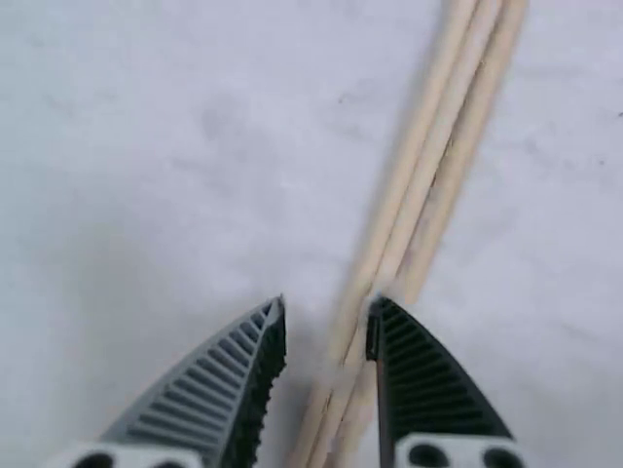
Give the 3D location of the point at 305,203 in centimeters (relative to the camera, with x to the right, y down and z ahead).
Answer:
(0.1, -0.8, 13.7)

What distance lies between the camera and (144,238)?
14.1cm

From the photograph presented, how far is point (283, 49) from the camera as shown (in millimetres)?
123

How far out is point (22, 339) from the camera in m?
0.16

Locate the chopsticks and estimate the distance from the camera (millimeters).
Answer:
(428, 166), 129 millimeters

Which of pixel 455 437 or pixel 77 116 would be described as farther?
pixel 77 116

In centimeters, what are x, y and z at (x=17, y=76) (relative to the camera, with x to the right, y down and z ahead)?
(-8.3, -4.4, 13.0)

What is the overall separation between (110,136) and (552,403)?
165 millimetres

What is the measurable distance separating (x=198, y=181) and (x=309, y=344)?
6.6 centimetres

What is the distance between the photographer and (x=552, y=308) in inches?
5.49

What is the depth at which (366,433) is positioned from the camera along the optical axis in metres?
0.16

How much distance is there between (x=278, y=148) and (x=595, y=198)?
0.09m

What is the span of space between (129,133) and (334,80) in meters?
0.06

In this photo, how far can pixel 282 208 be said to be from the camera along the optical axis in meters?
0.14

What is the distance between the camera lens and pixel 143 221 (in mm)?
139

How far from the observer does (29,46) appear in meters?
0.13

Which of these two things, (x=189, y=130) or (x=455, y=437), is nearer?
(x=455, y=437)

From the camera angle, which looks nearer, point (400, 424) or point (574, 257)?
point (400, 424)
